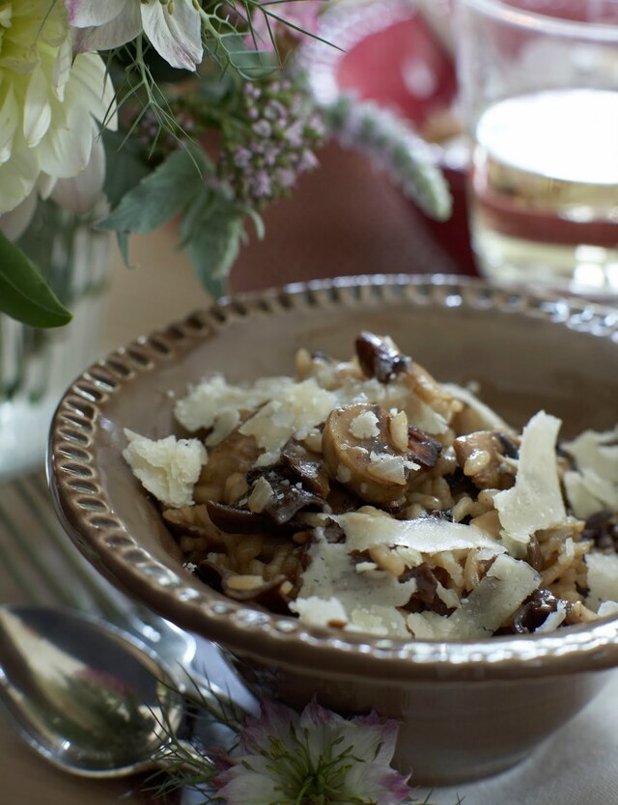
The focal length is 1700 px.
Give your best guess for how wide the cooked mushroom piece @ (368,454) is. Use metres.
0.025 m

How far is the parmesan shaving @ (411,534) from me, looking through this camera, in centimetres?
46.3 cm

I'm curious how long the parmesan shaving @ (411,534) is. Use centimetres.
4.8 cm

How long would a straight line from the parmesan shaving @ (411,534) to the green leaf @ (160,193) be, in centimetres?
14.5 cm

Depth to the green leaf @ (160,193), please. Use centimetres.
53.4 cm

